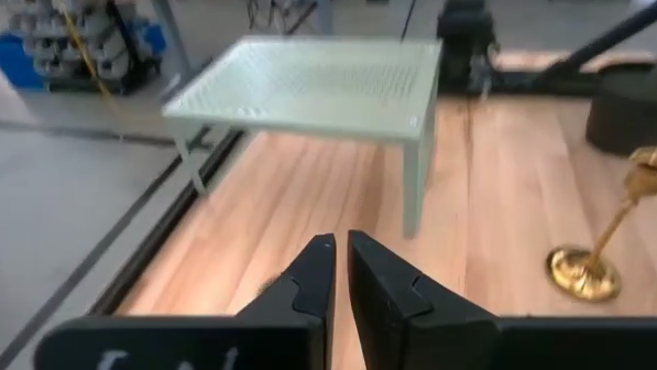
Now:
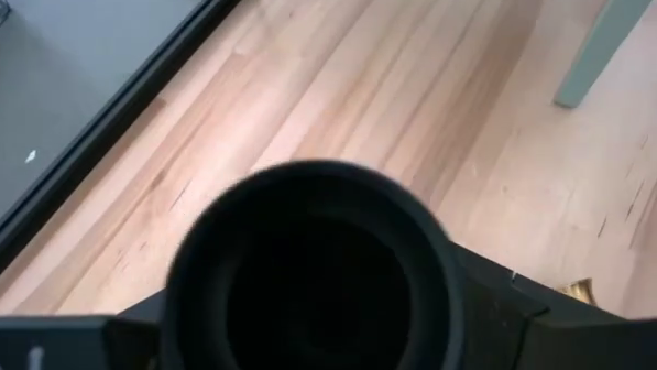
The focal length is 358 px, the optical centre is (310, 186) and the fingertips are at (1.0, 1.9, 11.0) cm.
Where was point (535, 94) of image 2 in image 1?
[392, 234]
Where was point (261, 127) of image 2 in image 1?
[227, 282]
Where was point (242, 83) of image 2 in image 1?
[206, 257]
